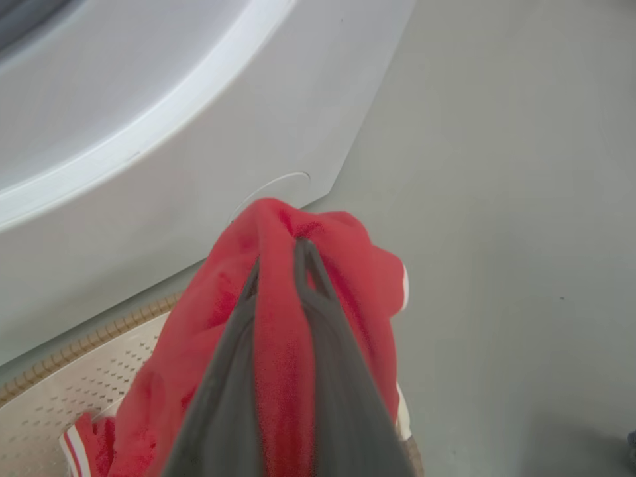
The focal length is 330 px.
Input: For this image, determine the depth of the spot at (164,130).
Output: Maybe 199 mm.
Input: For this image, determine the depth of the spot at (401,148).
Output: Maybe 540 mm.
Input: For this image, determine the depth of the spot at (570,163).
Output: Maybe 581 mm.
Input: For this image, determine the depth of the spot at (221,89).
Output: Maybe 196 mm.
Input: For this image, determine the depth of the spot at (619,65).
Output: Maybe 717 mm.
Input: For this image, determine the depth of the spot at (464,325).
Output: Maybe 445 mm.
